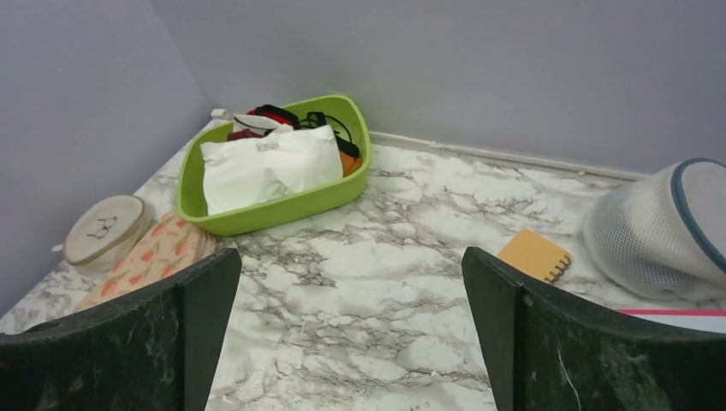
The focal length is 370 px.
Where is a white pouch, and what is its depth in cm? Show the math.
Pixel: (265, 169)
Edge pixels: (203, 179), (338, 153)
Size in pixels = sqrt((338 - 203)**2 + (179 - 153)**2) = 137 px
Physical size ~ 25.2 cm
Depth = focal length * physical size / size in pixels = 370 * 25.2 / 137 = 68.1 cm
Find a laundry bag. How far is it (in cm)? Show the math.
Pixel: (654, 231)
Edge pixels: (654, 175), (654, 299)
Size in pixels = 299 - 175 = 124 px
Physical size ~ 15.4 cm
Depth = focal length * physical size / size in pixels = 370 * 15.4 / 124 = 46.0 cm
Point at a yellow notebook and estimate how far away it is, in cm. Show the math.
Pixel: (530, 253)
Edge pixels: (510, 241), (562, 272)
Size in pixels = sqrt((562 - 510)**2 + (272 - 241)**2) = 61 px
Physical size ~ 8.1 cm
Depth = focal length * physical size / size in pixels = 370 * 8.1 / 61 = 49.1 cm
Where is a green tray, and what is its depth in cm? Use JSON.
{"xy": [283, 210], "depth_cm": 62.6}
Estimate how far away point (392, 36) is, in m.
0.631
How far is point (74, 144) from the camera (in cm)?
73.1
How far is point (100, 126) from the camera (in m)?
0.767
